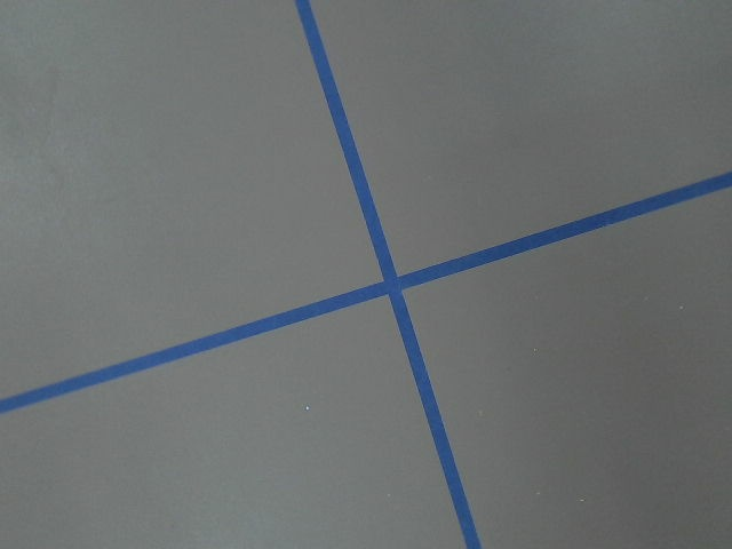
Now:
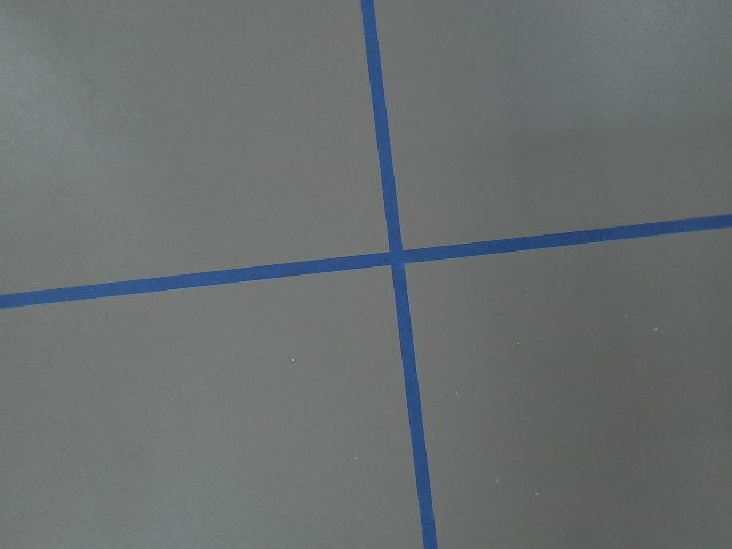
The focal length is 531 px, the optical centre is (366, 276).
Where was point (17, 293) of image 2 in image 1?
[29, 391]
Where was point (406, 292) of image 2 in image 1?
[409, 318]
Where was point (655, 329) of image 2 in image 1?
[681, 308]
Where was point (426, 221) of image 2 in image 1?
[415, 242]
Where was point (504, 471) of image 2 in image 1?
[545, 483]
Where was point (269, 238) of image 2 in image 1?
[259, 290]
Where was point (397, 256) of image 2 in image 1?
[393, 284]
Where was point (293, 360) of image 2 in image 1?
[308, 409]
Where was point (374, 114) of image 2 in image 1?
[341, 142]
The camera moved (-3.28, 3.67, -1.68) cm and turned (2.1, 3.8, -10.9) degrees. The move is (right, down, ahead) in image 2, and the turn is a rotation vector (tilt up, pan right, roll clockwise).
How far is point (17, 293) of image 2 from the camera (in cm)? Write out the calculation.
In image 1: (29, 391)
Lens distortion: small
With the camera's turn undone = (29, 391) rotated by (-2.1, -3.8, 10.9) degrees = (-44, 344)
Shift in x = -44 − 17 = -61 px
Pixels from centre = -44 − 366 = -410 px
Depth = (focal length × move right − pixels from centre × move ahead) ÷ shift = (531 × (-3.28) − (-410) × (-1.68)) ÷ (-61) = (-1741.68 − 688.8) ÷ (-61) = -2430.48 ÷ (-61) = 39.8 cm
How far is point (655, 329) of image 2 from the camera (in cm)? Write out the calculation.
In image 1: (681, 308)
Lens distortion: small
With the camera's turn undone = (681, 308) rotated by (-2.1, -3.8, 10.9) degrees = (624, 380)
Shift in y = 380 − 329 = 51 px
Pixels from centre = 380 − 276 = 104 px
Depth = (focal length × move down − pixels from centre × move ahead) ÷ shift = (531 × 3.67 − 104 × (-1.68)) ÷ 51 = (1948.77 − (-174.72)) ÷ 51 = 2123.49 ÷ 51 = 41.6 cm
